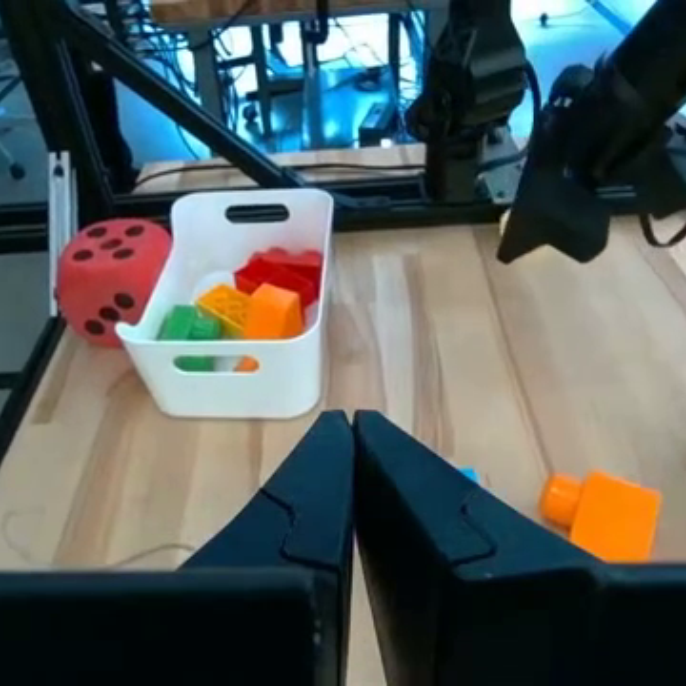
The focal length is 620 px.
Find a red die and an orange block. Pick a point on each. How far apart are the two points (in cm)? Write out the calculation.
Red die: at (111, 260), depth ≈ 47.3 cm
Orange block: at (606, 511), depth ≈ 33.2 cm
Gap in the image plane ≈ 34.5 cm
Depth gap = 47.3 - 33.2 = 14.1 cm
Straight-line distance = sqrt(gap in the image plane^2 + depth gap^2) = sqrt(34.5^2 + 14.1^2) = 37.3 cm
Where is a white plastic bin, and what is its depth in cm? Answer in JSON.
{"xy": [273, 391], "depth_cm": 42.0}
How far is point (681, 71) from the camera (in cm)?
35.3
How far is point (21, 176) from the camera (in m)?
2.755
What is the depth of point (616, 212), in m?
0.595
